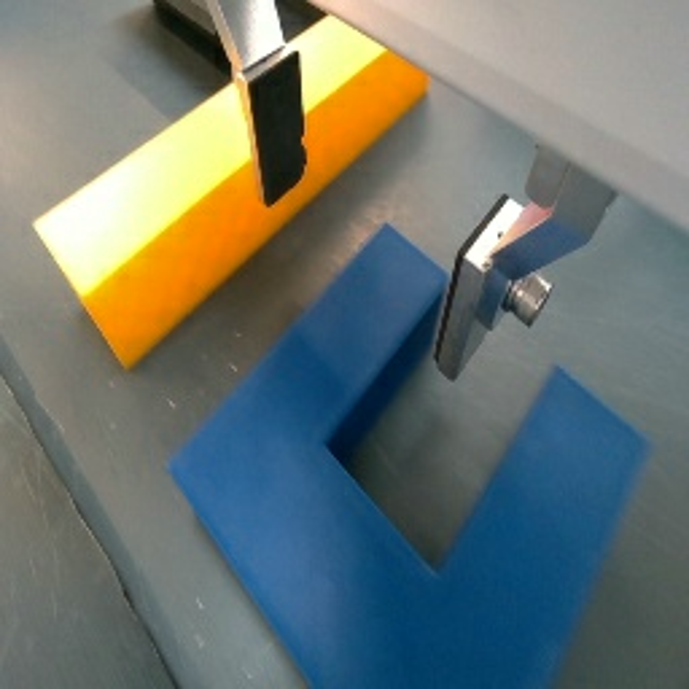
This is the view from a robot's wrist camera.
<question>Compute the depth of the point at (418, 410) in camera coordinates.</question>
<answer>15.9 centimeters</answer>
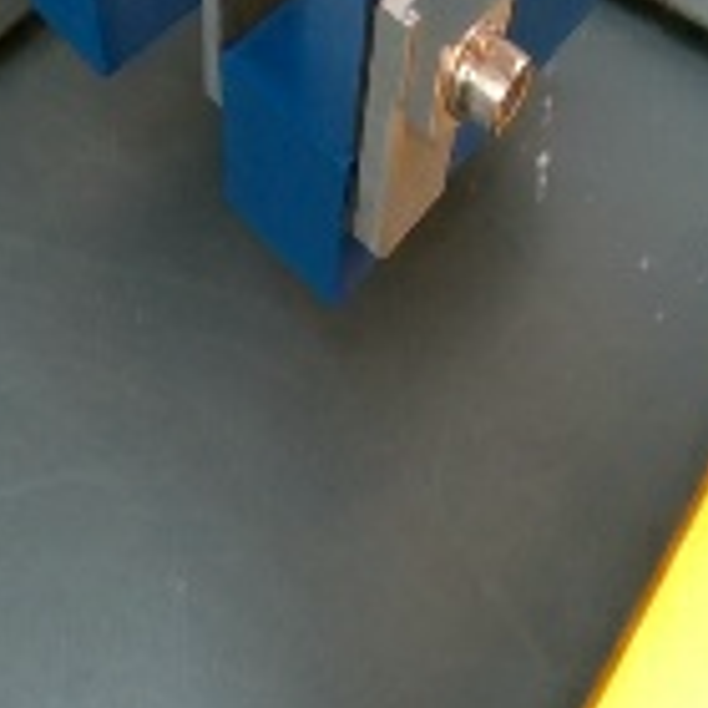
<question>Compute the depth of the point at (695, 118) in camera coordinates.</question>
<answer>22.2 centimeters</answer>
